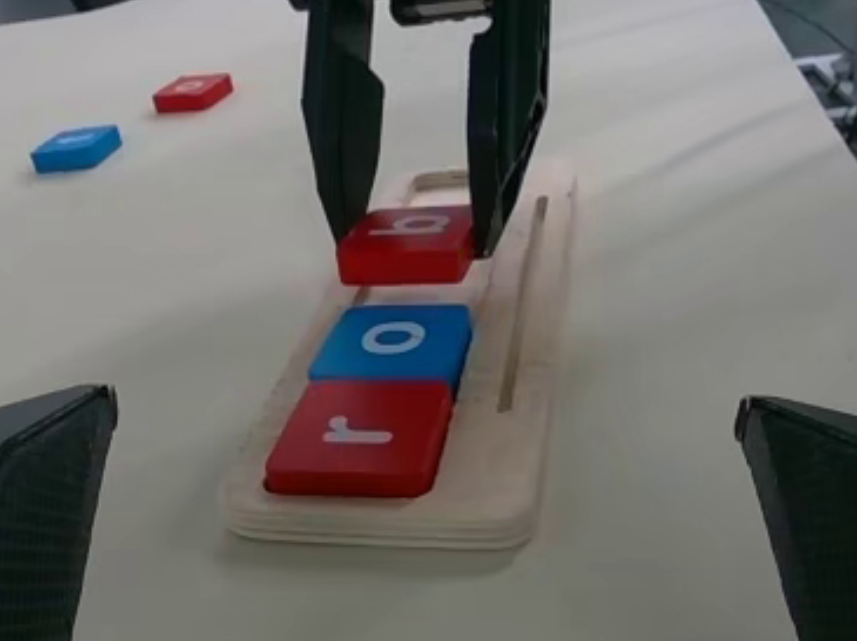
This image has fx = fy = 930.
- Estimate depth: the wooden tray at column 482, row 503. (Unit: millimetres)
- The depth is 152 millimetres.
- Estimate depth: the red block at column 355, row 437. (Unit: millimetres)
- The depth is 165 millimetres.
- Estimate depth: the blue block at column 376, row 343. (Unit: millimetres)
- The depth is 189 millimetres.
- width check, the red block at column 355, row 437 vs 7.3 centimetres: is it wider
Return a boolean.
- False
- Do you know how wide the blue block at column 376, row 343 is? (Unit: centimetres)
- Looks like 2.9 centimetres.
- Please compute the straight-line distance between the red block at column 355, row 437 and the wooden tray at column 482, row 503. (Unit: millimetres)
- The distance is about 27 millimetres.
